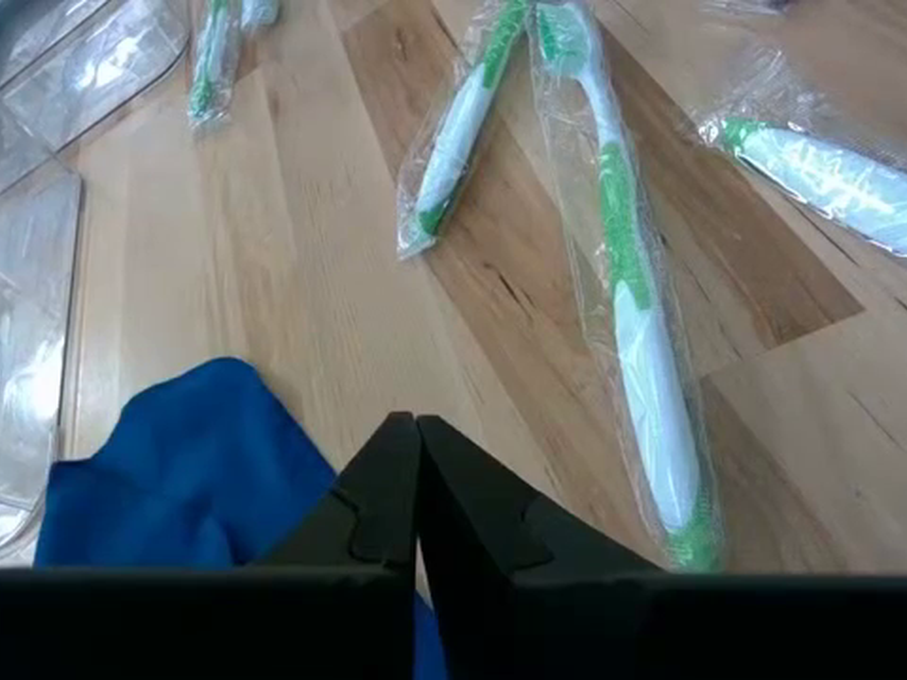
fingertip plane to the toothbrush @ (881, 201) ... 4 cm
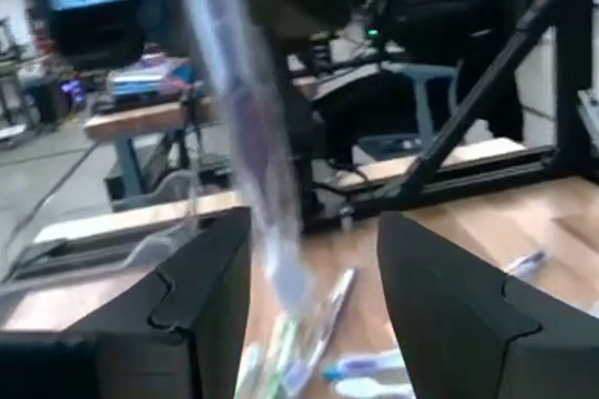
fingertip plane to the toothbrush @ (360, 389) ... 18 cm
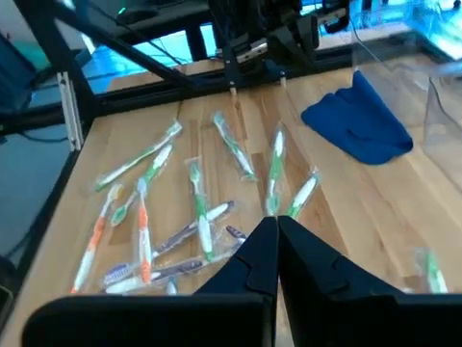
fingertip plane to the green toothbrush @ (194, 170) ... 36 cm
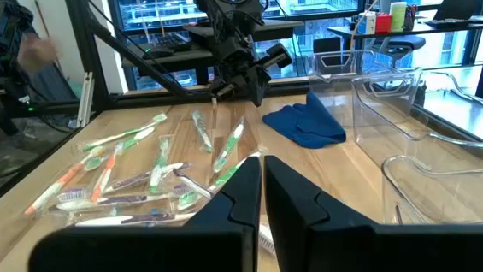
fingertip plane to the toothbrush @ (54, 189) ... 24 cm
